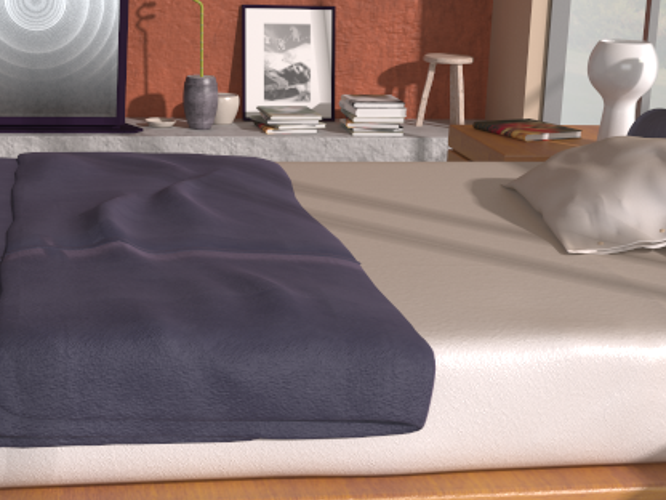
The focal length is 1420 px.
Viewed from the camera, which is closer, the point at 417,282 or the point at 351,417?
the point at 351,417

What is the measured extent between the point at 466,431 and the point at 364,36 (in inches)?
187

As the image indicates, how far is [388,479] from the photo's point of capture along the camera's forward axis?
2.54 m

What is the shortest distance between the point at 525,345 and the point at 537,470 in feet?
0.82

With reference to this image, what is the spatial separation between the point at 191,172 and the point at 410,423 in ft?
4.99

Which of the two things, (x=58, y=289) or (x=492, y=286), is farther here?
(x=492, y=286)

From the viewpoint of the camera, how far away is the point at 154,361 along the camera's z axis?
236 cm

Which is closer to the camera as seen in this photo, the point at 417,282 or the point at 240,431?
the point at 240,431

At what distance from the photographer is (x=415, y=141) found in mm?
6665

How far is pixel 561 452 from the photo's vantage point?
8.50 ft

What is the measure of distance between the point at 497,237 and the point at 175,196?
0.75 meters

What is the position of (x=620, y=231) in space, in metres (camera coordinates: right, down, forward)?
(0.65, -0.04, 3.23)

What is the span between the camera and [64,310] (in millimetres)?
2480

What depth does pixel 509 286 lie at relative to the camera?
9.43 ft

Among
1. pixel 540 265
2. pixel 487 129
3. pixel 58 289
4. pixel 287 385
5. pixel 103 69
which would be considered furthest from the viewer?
pixel 103 69

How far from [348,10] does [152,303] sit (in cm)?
472

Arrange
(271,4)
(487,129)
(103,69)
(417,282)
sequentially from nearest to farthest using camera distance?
(417,282) < (487,129) < (103,69) < (271,4)

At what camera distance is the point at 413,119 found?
285 inches

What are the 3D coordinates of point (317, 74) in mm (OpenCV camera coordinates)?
(-76, -857, 7018)

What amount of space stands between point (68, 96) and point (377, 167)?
2.64 metres

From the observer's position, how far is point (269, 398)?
2.40 meters

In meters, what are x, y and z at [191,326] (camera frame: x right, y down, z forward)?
(-0.24, 0.13, 2.42)

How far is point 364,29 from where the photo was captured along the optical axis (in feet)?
23.2
